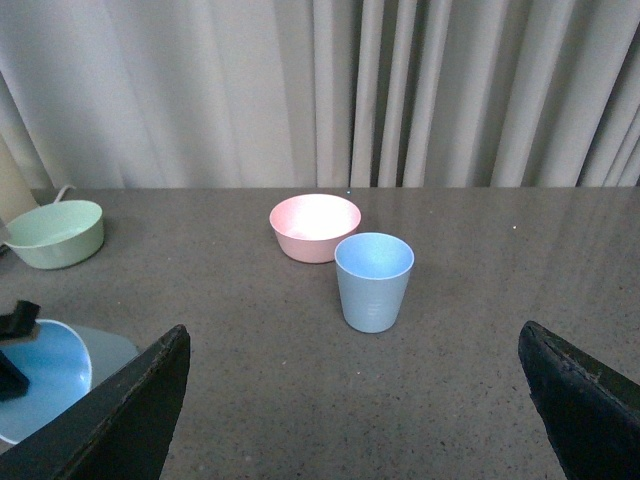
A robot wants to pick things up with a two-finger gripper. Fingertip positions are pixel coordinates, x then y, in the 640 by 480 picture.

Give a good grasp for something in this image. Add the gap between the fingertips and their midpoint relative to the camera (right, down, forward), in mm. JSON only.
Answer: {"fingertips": [[327, 272], [417, 280]], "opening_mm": 90, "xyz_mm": [52, 32, 404]}

